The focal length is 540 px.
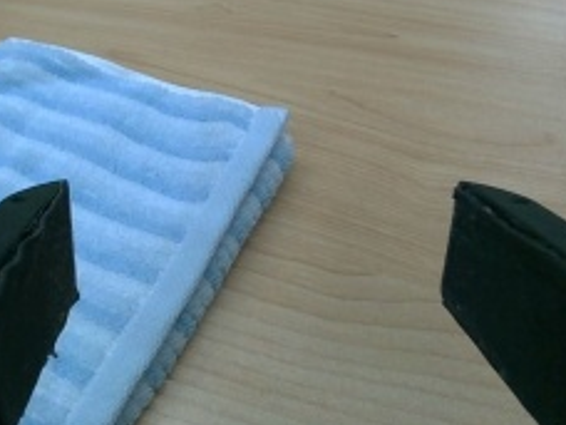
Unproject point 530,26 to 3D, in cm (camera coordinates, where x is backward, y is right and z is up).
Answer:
(-30.5, 13.2, 10.1)

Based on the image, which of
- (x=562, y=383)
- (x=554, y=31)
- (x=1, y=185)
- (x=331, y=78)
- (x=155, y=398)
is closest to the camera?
(x=562, y=383)

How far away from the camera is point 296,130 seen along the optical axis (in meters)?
0.241

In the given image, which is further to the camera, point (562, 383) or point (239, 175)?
point (239, 175)

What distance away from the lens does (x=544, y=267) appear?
0.255 ft

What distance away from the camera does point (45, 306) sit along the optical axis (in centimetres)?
8.0

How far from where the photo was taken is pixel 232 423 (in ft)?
0.527

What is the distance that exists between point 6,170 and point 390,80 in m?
0.180

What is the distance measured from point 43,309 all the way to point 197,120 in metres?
0.145

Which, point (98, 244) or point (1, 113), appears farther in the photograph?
point (1, 113)

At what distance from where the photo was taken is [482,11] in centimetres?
31.1

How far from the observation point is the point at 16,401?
7.0cm

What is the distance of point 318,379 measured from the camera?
17.2 centimetres

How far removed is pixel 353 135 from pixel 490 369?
0.353ft

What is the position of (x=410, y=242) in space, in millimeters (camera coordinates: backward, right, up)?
(-207, 46, -11)

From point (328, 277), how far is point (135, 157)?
0.086 m

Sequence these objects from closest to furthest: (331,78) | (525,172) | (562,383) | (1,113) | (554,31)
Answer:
1. (562,383)
2. (1,113)
3. (525,172)
4. (331,78)
5. (554,31)

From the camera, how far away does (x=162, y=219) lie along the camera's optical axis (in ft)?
0.614

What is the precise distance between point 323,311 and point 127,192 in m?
0.082

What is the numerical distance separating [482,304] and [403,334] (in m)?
0.096

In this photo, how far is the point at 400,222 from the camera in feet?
0.697

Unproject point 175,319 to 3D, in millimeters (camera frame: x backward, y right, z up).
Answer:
(-162, -33, -32)

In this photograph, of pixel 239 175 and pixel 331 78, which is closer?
pixel 239 175
